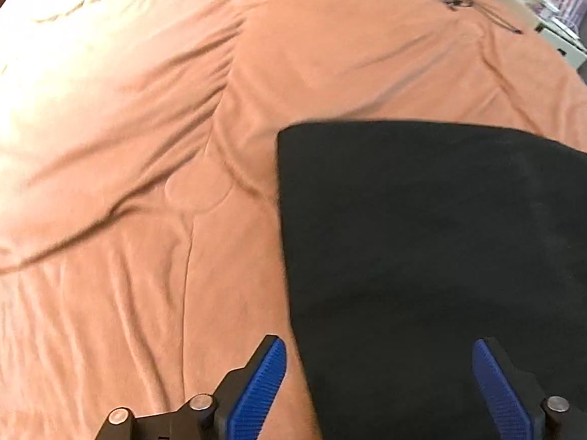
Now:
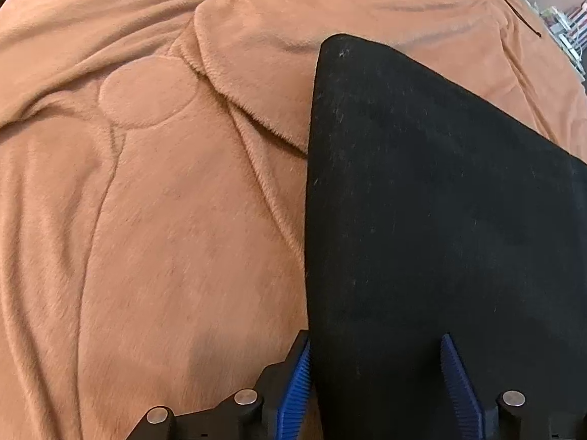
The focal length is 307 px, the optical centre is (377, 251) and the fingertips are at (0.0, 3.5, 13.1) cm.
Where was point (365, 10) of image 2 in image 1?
[341, 77]
